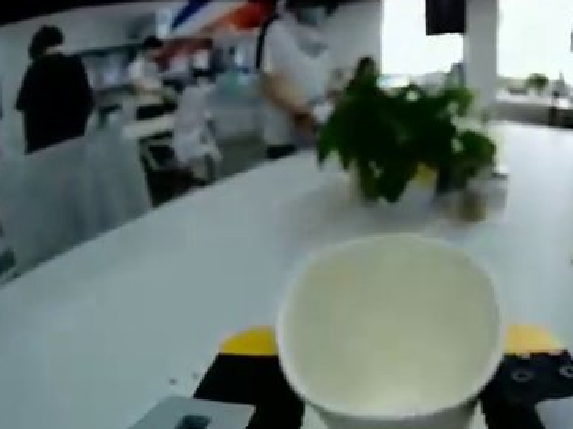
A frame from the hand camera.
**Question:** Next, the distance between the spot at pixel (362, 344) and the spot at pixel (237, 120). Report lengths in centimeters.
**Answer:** 266.7

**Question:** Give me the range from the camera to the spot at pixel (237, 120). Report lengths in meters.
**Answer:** 2.615

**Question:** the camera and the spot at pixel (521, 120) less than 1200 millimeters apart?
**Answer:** no

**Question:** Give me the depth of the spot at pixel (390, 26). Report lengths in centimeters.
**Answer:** 506.8

